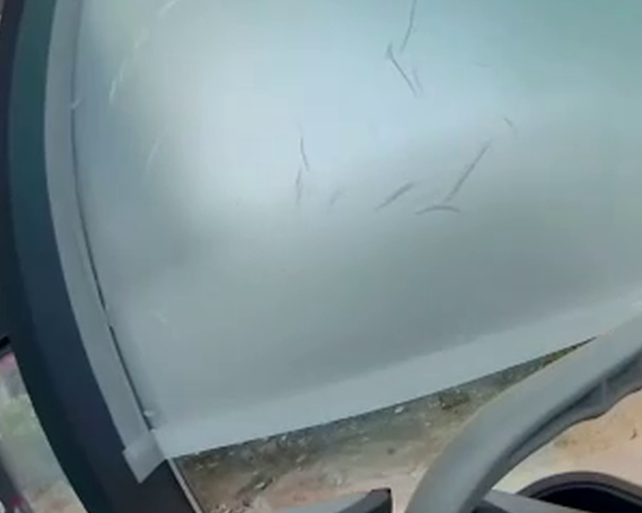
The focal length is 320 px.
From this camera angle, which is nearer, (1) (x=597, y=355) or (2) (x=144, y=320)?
(1) (x=597, y=355)

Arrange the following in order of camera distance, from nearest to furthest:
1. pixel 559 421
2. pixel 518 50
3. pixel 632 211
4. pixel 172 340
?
pixel 559 421
pixel 632 211
pixel 518 50
pixel 172 340

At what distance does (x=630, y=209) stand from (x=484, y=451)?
410mm

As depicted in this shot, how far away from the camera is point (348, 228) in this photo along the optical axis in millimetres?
368

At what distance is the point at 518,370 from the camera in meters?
0.322

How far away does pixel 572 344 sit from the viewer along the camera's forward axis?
30.0cm

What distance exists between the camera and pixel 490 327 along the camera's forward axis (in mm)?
326

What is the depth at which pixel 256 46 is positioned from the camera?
1.319ft

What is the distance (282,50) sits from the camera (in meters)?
0.393

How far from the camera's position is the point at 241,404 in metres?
0.400

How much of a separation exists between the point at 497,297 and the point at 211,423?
0.405 meters

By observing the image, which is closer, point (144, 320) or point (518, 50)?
point (518, 50)

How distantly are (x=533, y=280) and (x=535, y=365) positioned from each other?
0.109 m

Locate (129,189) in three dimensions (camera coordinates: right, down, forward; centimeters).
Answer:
(-25.9, -9.6, 44.3)

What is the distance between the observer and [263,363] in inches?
15.44

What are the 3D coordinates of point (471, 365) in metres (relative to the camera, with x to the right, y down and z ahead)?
(0.171, 0.124, 0.330)

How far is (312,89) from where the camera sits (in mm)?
382

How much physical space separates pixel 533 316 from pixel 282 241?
305 millimetres

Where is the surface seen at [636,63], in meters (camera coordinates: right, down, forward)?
(0.382, -0.290, 0.286)

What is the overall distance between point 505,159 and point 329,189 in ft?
0.655

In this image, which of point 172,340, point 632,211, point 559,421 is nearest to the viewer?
point 559,421

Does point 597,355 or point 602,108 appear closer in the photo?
point 597,355

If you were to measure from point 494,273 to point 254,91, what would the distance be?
35.6 cm
